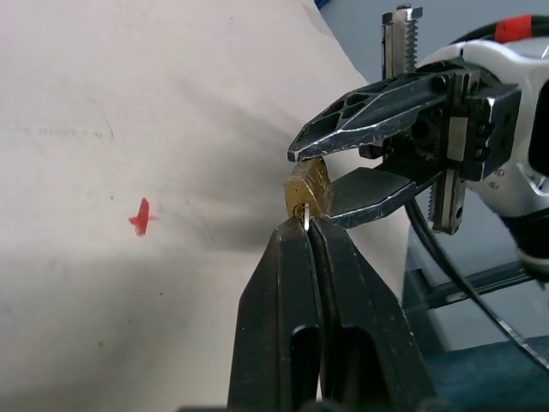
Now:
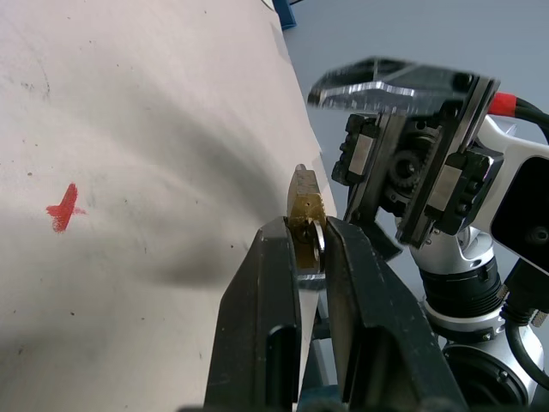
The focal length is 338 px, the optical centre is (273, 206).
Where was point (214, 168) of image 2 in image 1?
[264, 157]
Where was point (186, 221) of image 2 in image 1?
[245, 209]
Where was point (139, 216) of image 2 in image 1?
[201, 212]
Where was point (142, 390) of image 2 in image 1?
[228, 345]
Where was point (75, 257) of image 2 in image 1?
[156, 252]
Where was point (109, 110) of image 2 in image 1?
[160, 133]
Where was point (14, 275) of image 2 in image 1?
[116, 269]
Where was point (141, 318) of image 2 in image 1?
[217, 291]
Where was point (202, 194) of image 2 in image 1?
[257, 182]
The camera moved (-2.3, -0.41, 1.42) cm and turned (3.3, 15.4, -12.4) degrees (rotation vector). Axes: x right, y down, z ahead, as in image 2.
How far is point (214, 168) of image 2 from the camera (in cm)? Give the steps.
Match in image 1: (264, 157)
Lens distortion: small
Corrected for the turn = (264, 157) rotated by (-3.3, -15.4, 12.4) degrees = (181, 164)
Shift in x = 181 - 214 = -33 px
Pixels from centre = 181 - 273 = -92 px
Depth = (focal length × move right - pixels from centre × move ahead) / shift = (338 × (-2.3) - (-92) × 1.42) / (-33) = (-777.4 - (-130.64)) / (-33) = -646.76 / (-33) = 19.6 cm
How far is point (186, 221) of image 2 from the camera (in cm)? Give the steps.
Match in image 1: (245, 209)
Lens distortion: small
Corrected for the turn = (245, 209) rotated by (-3.3, -15.4, 12.4) degrees = (147, 213)
Shift in x = 147 - 186 = -39 px
Pixels from centre = 147 - 273 = -126 px
Depth = (focal length × move right - pixels from centre × move ahead) / shift = (338 × (-2.3) - (-126) × 1.42) / (-39) = (-777.4 - (-178.92)) / (-39) = -598.48 / (-39) = 15.3 cm
